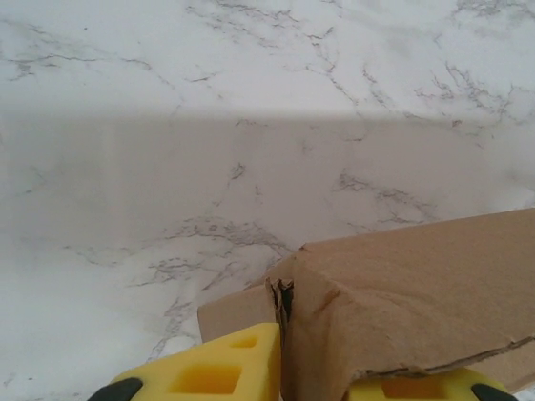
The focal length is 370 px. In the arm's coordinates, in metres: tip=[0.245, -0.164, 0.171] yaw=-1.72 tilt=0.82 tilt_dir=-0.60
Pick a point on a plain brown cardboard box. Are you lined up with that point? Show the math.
Plain brown cardboard box: pixel (501, 294)
Spot straight below the gripper: (307, 343)
Error right in the image ≈ 0.041 m
Error up in the image ≈ 0.012 m
Image right, in the arm's axes = (cos(yaw), sin(yaw)) = (cos(-1.72), sin(-1.72)) = (-0.149, -0.989)
Image up, in the arm's axes = (-sin(yaw), cos(yaw)) = (0.989, -0.149)
Move = error right × image right + error up × image up = 0.041 × (-0.149, -0.989) + 0.012 × (0.989, -0.149) = (0.006, -0.042) m
Target = tip + move = (0.245, -0.164) + (0.006, -0.042) = (0.251, -0.206) m
Distance to move = √(0.006² + (-0.042)²) = 0.042 m
Lined up (within 0.02 m)? 0.042 ≥ 0.02, so no
